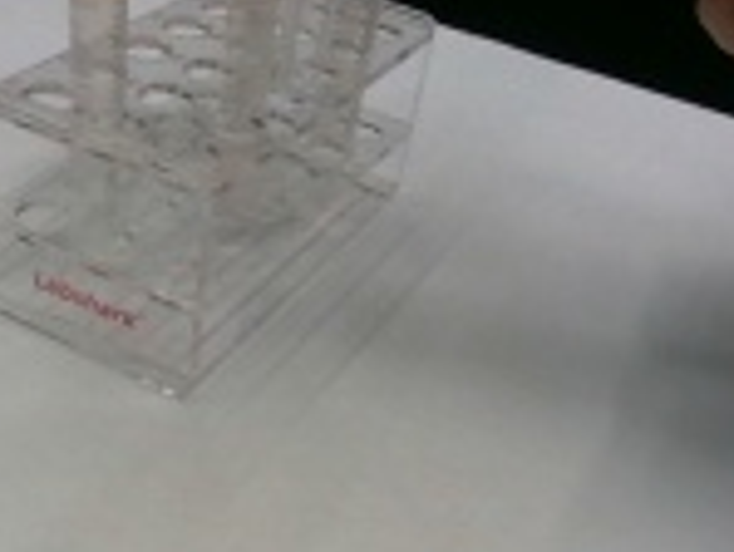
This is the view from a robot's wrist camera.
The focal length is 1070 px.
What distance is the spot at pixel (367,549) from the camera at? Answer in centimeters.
27.6 centimeters
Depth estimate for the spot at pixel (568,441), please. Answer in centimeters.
32.7 centimeters
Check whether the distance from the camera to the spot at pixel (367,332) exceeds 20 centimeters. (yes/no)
Yes
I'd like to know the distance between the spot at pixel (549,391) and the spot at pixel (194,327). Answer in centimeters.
11.6 centimeters
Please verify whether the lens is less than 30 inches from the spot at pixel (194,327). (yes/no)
Yes
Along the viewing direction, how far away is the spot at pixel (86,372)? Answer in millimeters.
313 millimeters
